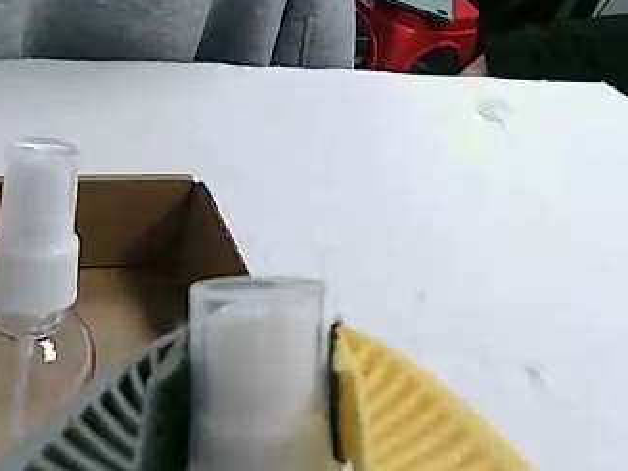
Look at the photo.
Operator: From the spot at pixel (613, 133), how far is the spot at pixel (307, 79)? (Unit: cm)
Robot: 30.7 cm
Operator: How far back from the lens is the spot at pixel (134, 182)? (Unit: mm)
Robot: 445 mm
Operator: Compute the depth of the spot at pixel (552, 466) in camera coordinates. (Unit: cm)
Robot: 46.5 cm
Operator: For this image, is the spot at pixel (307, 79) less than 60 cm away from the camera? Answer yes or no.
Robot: no
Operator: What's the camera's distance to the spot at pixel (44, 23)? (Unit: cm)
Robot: 61.1 cm
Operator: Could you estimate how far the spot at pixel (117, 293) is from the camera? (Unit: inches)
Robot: 18.1 in
